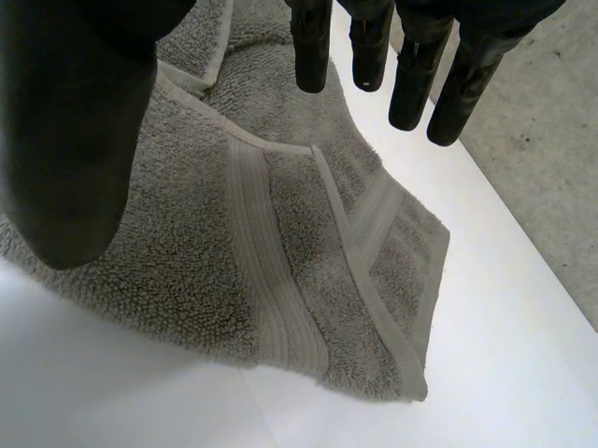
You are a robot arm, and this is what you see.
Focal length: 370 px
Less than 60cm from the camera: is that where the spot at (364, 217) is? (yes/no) yes
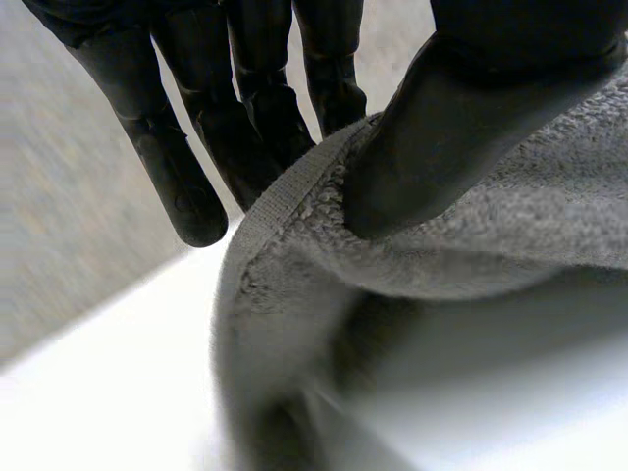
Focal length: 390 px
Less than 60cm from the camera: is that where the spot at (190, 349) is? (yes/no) yes
